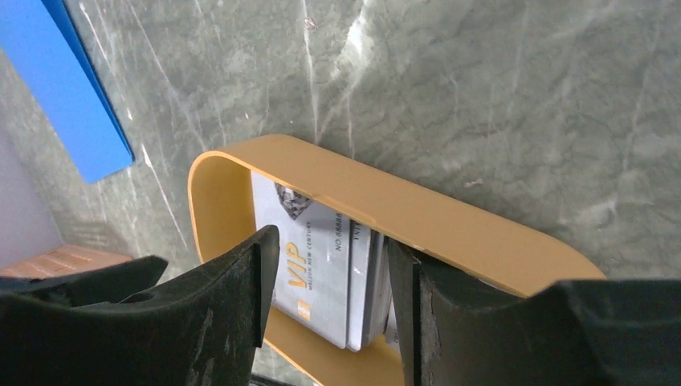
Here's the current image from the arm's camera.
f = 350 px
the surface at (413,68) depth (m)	0.129
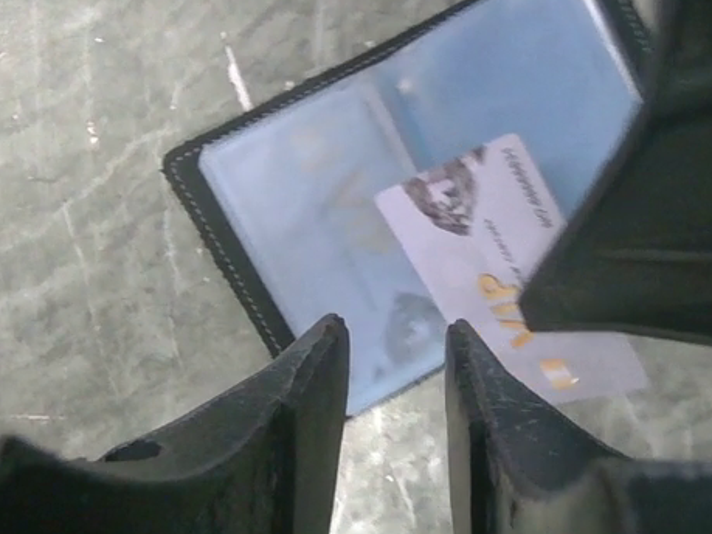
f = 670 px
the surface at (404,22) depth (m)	0.213
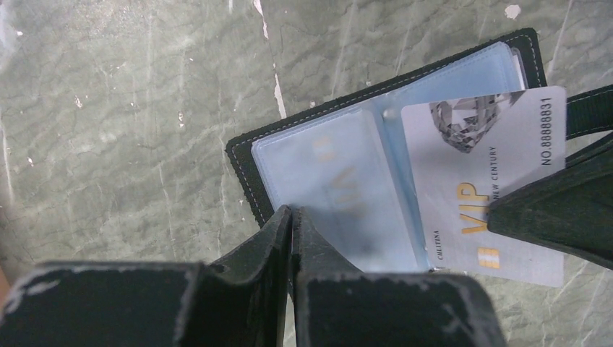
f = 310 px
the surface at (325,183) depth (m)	0.151
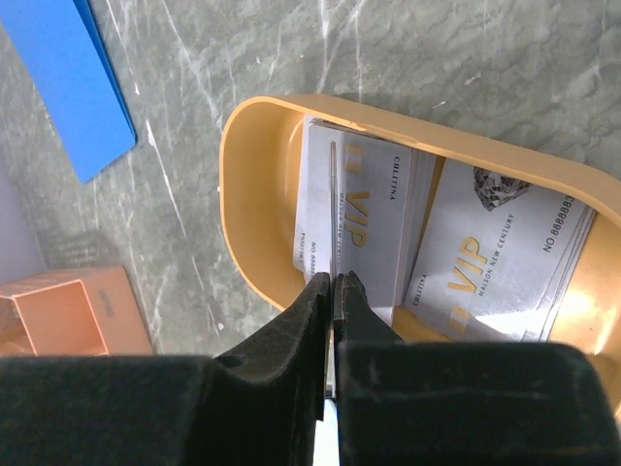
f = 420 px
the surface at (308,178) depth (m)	0.201
